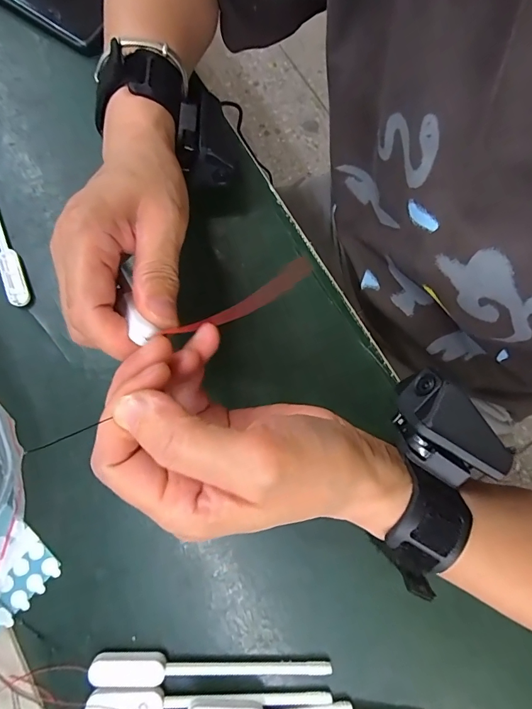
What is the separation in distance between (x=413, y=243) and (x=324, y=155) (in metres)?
0.901

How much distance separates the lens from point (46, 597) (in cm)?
26.4

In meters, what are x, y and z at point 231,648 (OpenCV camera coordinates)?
(-0.022, 0.185, 0.264)

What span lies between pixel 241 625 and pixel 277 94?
4.182 feet

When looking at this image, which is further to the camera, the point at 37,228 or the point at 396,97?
the point at 37,228

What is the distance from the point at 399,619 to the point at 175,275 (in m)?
0.265

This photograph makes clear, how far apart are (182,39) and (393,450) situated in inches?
12.90

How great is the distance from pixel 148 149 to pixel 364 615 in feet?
1.042

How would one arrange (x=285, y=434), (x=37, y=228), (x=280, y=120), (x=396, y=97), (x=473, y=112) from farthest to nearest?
(x=280, y=120)
(x=37, y=228)
(x=396, y=97)
(x=473, y=112)
(x=285, y=434)

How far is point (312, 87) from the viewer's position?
1112 mm

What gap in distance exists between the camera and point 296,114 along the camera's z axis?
1101mm

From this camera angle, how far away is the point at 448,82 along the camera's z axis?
0.214 meters

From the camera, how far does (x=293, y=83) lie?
112.2 cm

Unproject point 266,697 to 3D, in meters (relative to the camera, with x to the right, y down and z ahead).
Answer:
(0.000, 0.207, 0.256)

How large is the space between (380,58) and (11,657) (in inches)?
17.52

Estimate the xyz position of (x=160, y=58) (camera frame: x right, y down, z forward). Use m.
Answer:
(-0.065, -0.182, 0.233)

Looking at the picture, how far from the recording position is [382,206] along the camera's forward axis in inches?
12.55

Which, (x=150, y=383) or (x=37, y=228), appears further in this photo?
(x=37, y=228)

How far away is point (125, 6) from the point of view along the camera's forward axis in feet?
0.866

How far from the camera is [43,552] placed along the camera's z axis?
10.48 inches

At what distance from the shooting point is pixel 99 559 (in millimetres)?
270

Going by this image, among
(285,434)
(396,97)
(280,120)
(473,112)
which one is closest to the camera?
(285,434)

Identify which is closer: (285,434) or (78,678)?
(285,434)
